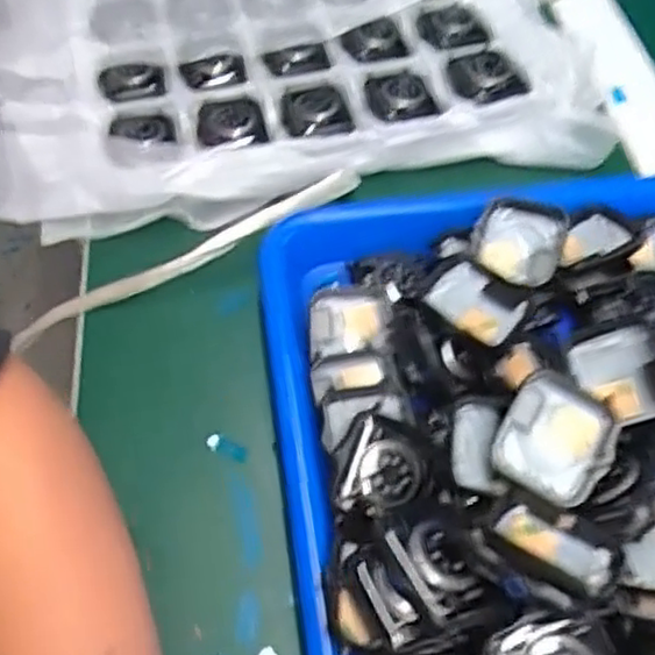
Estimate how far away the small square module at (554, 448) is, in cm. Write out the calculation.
Endpoints: (508, 409), (611, 467)
True span ≈ 4.4 cm
Span in pixels = √((611 - 508)² + (467 - 409)²) = 118 px
Focal length ≈ 770 px
Depth = focal length · true span / span in pixels = 770 · 4.4 / 118 = 28.7 cm
